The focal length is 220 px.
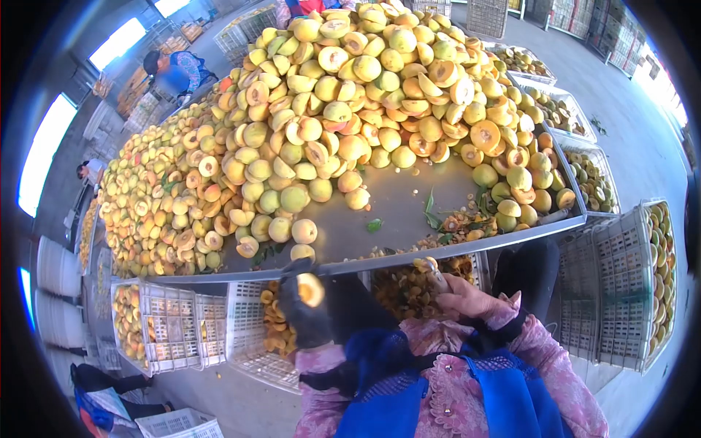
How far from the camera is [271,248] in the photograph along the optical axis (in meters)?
0.551

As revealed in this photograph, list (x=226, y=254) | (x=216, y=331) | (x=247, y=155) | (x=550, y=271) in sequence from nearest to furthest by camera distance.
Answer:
(x=550, y=271)
(x=247, y=155)
(x=226, y=254)
(x=216, y=331)

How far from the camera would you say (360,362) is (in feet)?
1.351

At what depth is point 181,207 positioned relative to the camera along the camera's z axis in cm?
57.3

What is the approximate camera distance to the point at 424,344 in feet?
1.141

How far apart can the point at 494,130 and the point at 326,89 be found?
15.17 inches

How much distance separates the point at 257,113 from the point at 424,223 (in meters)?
0.486

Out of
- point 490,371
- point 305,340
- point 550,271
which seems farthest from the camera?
point 550,271

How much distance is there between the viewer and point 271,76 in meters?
0.420

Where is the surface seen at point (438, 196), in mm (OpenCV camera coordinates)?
(182, -67, 502)

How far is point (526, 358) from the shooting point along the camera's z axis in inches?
10.03

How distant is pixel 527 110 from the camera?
17.63 inches

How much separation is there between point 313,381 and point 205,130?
30.07 inches

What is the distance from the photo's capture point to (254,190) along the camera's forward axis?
521mm

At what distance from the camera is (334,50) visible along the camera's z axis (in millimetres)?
378

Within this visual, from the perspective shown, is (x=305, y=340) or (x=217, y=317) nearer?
(x=305, y=340)

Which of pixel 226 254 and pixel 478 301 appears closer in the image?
pixel 478 301

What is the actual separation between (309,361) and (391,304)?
367 mm

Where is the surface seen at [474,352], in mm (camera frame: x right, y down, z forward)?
(185, 207, 287)

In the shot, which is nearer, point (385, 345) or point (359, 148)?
point (385, 345)

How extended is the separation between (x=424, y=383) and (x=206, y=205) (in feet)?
2.384

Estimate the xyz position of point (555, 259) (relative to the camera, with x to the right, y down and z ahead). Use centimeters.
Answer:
(43.3, 7.6, 35.1)

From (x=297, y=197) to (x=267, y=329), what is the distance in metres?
0.687
